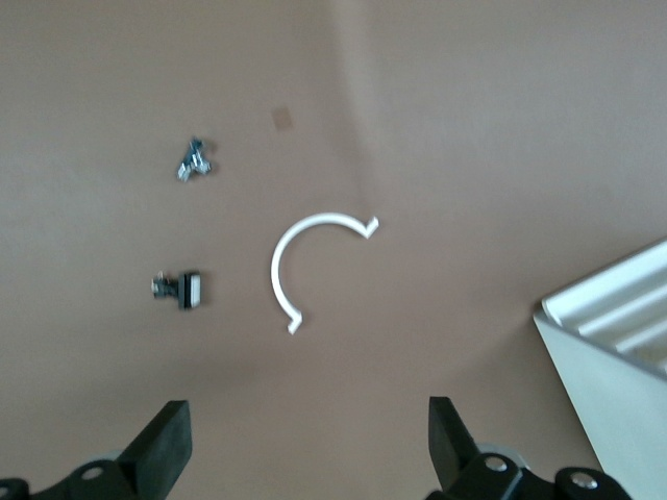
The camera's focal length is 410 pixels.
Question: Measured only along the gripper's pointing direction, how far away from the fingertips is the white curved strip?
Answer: 41.2 cm.

